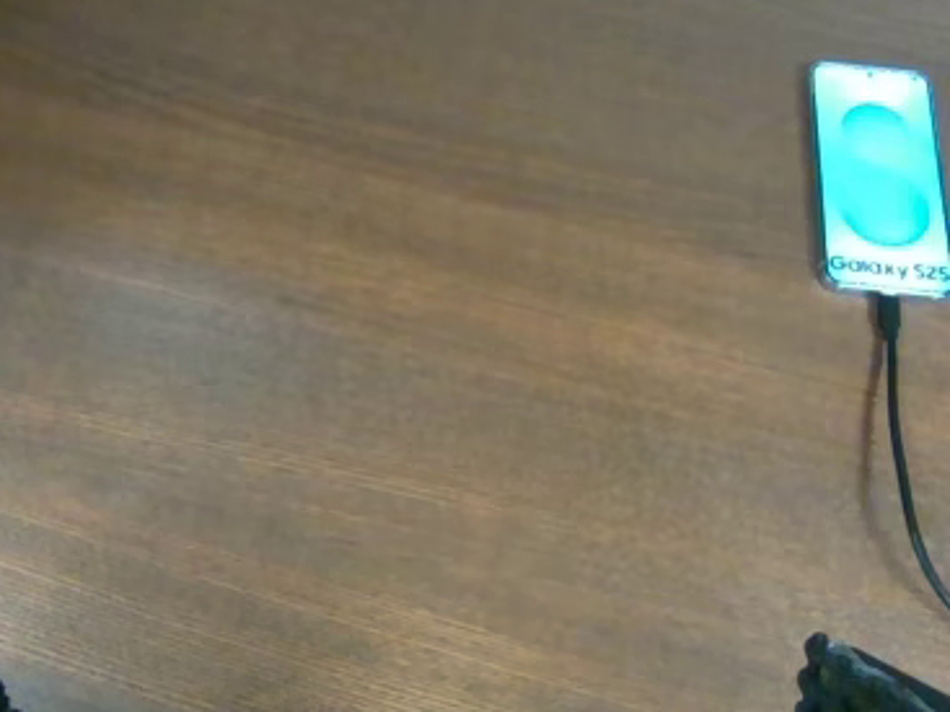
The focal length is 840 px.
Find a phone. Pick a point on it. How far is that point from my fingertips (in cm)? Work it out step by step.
Where the fingertips would meet: at (405, 694), depth: about 9.5 cm
Phone: at (886, 236), depth: about 45.4 cm
Forward = object depth - fingertip depth = 45.4 - 9.5 = 35.9 cm
Right of the fingertips: about 25.8 cm
Down from the fingertips: about -12.1 cm
Distance = sqrt(forward^2 + right^2 + down^2) = sqrt(35.9^2 + 25.8^2 + (-12.1)^2) = 45.8 cm
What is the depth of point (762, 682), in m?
0.379
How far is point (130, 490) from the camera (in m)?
0.394
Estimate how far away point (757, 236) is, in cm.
45.7
